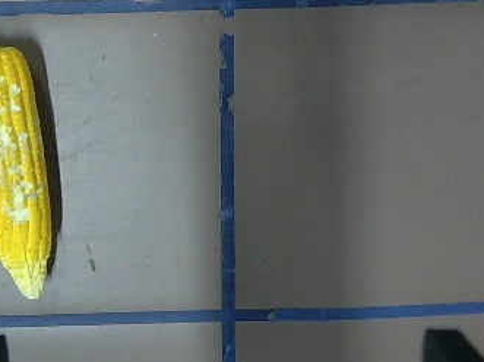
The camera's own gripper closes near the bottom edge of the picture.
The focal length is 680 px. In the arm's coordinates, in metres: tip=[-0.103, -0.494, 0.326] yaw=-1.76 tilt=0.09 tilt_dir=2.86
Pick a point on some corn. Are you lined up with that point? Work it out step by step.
Corn: at (9, 174)
Going straight down, the gripper lands at: (178, 95)
Gap right in the image: about -0.116 m
Gap up in the image: about -0.047 m
Image right, in the arm's axes = (cos(yaw), sin(yaw)) = (cos(-1.76), sin(-1.76)) = (-0.188, -0.982)
Image up, in the arm's axes = (-sin(yaw), cos(yaw)) = (0.982, -0.188)
Move = gap right * image right + gap up * image up = -0.116 * (-0.188, -0.982) + (-0.047) * (0.982, -0.188) = (-0.024, 0.123) m
Goal = tip + move = (-0.103, -0.494) + (-0.024, 0.123) = (-0.127, -0.371) m
Length of the move = sqrt((-0.024)^2 + 0.123^2) = 0.125 m
Lined up (within 0.02 m)? 0.125 >= 0.02, so no
